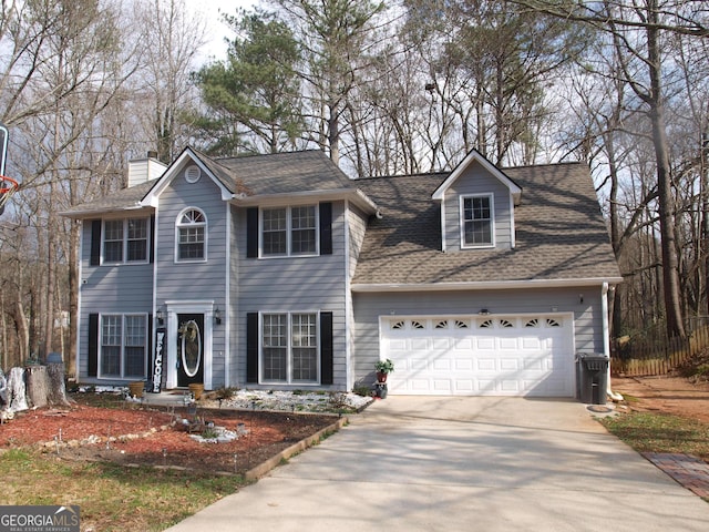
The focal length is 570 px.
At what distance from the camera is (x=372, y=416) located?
447 inches

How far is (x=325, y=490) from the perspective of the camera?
247 inches

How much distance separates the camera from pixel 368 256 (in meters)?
15.1

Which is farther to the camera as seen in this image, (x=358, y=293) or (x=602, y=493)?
(x=358, y=293)

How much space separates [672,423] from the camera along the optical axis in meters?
10.2

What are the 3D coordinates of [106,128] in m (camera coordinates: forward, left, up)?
(25.31, 10.91, 6.08)

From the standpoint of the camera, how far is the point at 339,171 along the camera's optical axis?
15.4m

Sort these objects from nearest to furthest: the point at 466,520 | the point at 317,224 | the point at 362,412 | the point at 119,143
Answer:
the point at 466,520, the point at 362,412, the point at 317,224, the point at 119,143

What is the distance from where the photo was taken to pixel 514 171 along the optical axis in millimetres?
17828

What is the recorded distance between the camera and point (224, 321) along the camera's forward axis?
46.1 feet

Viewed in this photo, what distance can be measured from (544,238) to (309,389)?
23.0ft

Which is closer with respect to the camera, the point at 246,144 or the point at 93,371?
the point at 93,371

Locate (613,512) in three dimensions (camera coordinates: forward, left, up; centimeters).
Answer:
(555, -250, -238)

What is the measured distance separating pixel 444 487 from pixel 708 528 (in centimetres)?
252

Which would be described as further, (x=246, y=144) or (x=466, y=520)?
(x=246, y=144)

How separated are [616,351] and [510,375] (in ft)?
23.8

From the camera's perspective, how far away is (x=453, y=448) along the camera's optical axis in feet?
27.7

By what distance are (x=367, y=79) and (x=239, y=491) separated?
21.2 metres

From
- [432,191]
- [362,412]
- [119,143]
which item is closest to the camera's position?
[362,412]

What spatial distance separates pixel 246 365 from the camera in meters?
14.3

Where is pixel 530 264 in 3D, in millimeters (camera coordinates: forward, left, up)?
(13797, -4218, 40)

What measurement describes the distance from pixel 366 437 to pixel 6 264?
30.7m

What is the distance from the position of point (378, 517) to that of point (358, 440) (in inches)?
141
